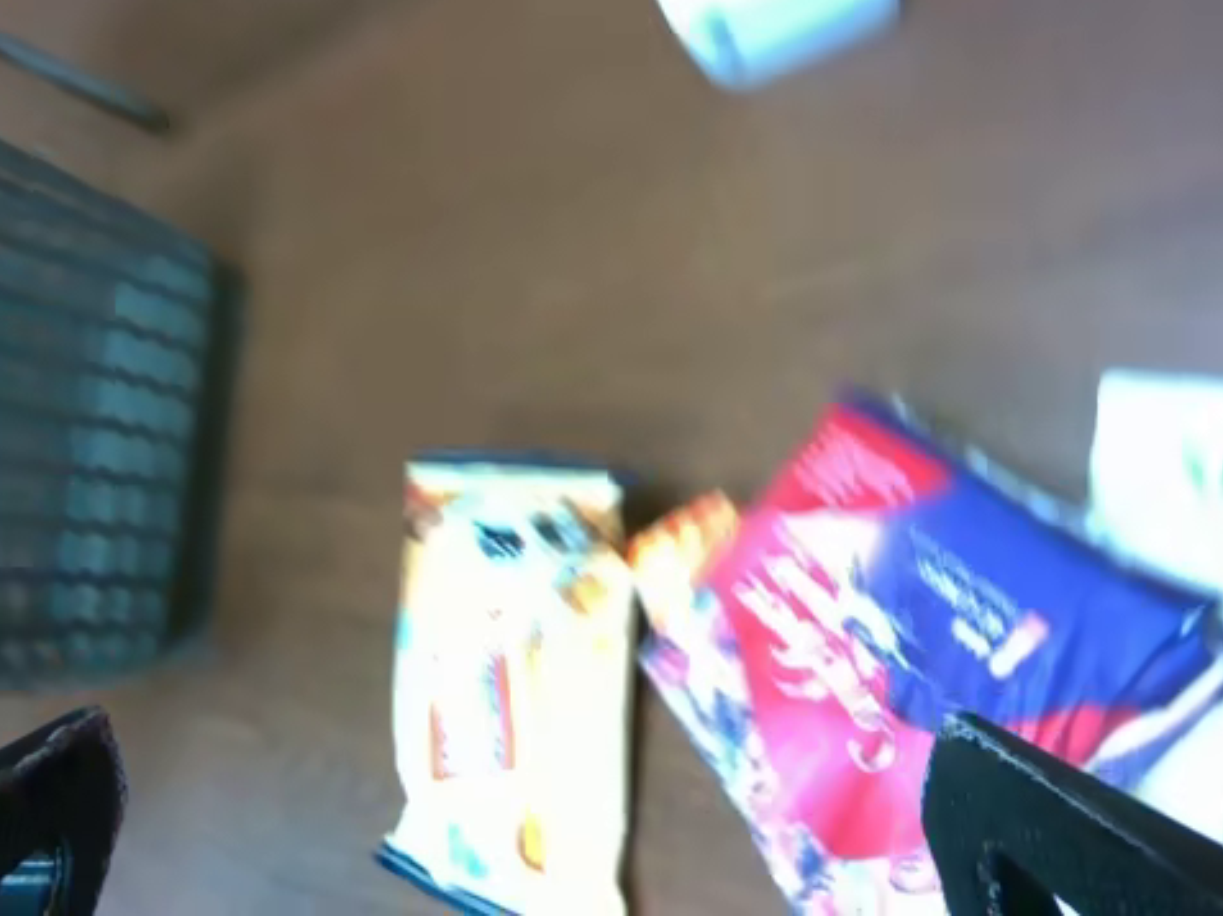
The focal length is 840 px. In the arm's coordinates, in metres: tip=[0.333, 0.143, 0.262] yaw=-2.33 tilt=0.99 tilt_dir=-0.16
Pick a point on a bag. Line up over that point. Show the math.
Bag: at (506, 670)
Going straight down, the gripper lands at: (1017, 746)
Error right in the image ≈ -0.191 m
Error up in the image ≈ 0.031 m
Image right, in the arm's axes = (cos(yaw), sin(yaw)) = (cos(-2.33), sin(-2.33)) = (-0.688, -0.725)
Image up, in the arm's axes = (-sin(yaw), cos(yaw)) = (0.725, -0.688)
Move = error right × image right + error up × image up = -0.191 × (-0.688, -0.725) + 0.031 × (0.725, -0.688) = (0.154, 0.117) m
Target = tip + move = (0.333, 0.143) + (0.154, 0.117) = (0.487, 0.260) m
Length of the move = √(0.154² + 0.117²) = 0.193 m
Already lined up (within 0.02 m)? 0.193 ≥ 0.02, so no
